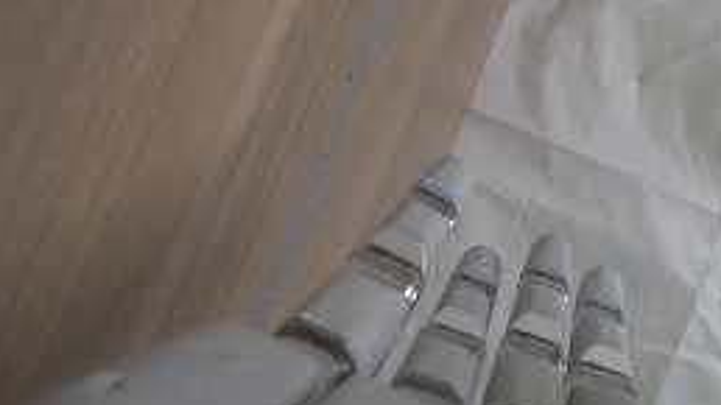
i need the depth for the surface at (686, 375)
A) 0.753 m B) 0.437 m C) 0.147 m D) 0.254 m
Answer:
B
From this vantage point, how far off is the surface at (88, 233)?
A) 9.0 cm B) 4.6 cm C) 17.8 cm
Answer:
C
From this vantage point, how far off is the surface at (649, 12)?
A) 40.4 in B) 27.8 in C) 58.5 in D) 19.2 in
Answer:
D
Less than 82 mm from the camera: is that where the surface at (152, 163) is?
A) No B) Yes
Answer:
A
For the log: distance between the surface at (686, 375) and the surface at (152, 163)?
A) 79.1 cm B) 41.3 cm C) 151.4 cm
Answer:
B
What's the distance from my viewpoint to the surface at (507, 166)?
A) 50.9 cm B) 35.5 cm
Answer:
A
